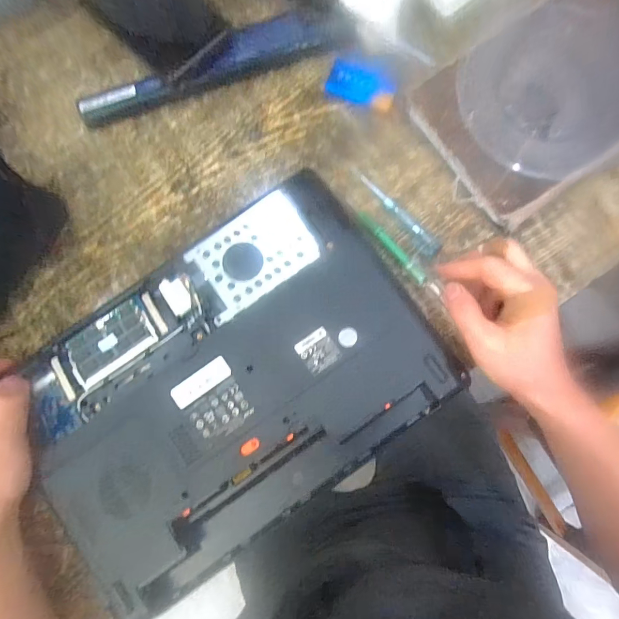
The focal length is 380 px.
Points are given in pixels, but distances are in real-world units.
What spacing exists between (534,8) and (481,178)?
17.5 cm

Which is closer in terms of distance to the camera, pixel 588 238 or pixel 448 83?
pixel 588 238

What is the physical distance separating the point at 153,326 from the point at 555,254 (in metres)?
0.36

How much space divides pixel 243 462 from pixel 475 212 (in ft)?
0.98

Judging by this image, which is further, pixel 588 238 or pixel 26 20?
pixel 26 20

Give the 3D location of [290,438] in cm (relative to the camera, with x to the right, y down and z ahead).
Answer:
(-1.4, 10.4, 30.1)

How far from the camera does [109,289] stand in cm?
38.5

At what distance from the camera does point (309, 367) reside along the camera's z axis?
308mm

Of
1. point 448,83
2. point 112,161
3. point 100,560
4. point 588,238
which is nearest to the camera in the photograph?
point 100,560

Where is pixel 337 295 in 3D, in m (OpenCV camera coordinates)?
(0.025, -0.011, 0.321)

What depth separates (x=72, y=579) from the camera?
33.4 centimetres

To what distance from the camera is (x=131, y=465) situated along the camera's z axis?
1.009 feet

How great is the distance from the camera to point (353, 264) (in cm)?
32.6

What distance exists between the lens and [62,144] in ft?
1.40

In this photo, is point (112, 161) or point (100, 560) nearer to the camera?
point (100, 560)

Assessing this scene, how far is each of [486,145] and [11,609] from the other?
1.774ft

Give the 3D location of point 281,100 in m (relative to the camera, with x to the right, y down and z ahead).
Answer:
(-0.023, -0.201, 0.402)

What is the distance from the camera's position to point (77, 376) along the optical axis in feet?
1.13

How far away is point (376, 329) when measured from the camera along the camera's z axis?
0.31 metres

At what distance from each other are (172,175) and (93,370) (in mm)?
195

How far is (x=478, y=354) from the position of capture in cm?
27.0

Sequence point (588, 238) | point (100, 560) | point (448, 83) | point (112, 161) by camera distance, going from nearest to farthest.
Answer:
1. point (100, 560)
2. point (588, 238)
3. point (448, 83)
4. point (112, 161)

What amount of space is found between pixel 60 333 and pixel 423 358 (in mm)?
314
